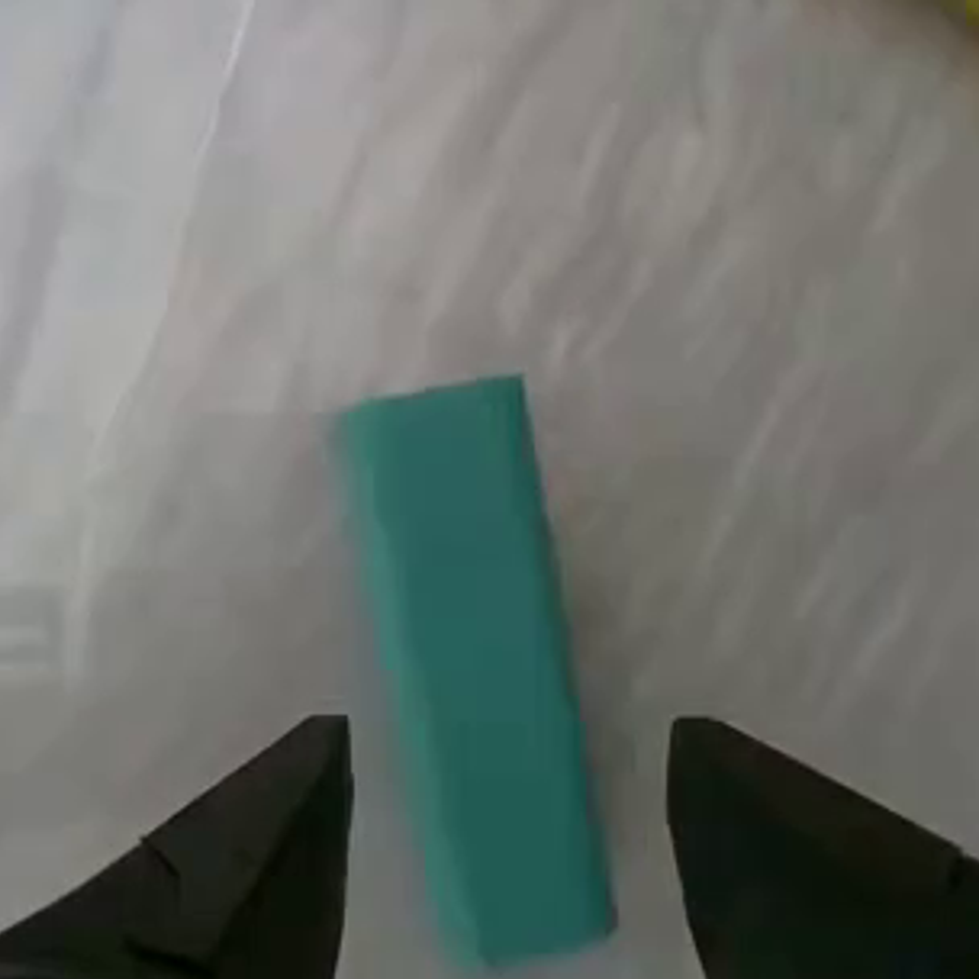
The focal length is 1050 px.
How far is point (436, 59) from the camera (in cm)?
14.1
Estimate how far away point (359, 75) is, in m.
0.140
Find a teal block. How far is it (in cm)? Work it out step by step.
Location: (468, 658)
Opposite edges: (426, 392), (529, 962)
Span in the image = √((529 − 426)² + (962 − 392)²) = 579 px
Actual span ≈ 7.5 cm
Distance = focal length × actual span / span in the image = 1050 × 7.5 / 579 = 13.6 cm
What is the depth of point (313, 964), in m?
0.089
